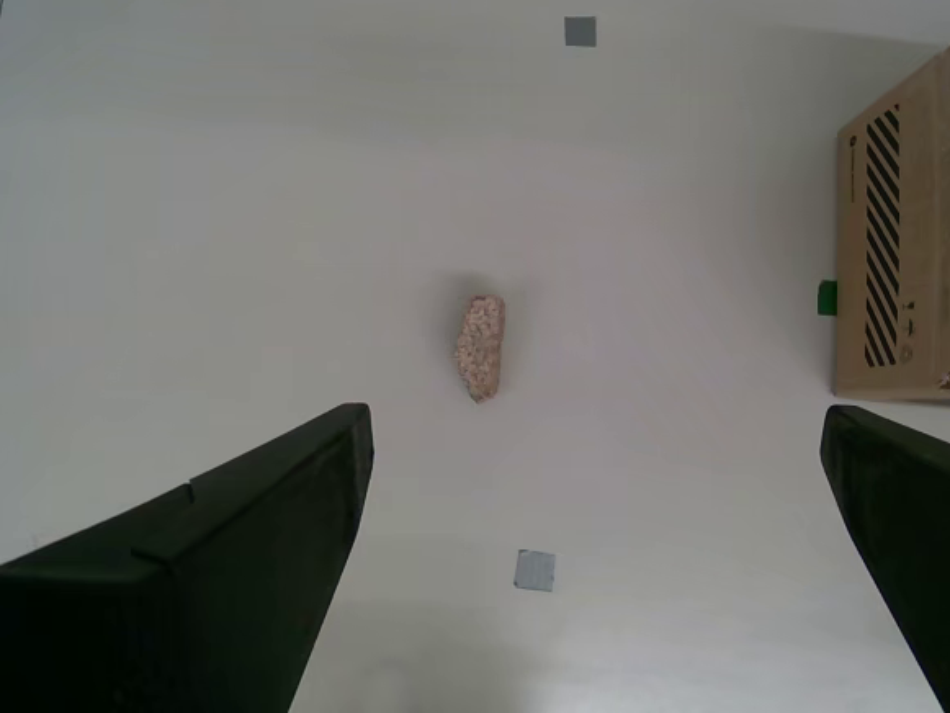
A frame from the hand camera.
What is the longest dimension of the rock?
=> Approximately 0.067 m.
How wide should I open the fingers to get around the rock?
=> Approximately 0.028 m.
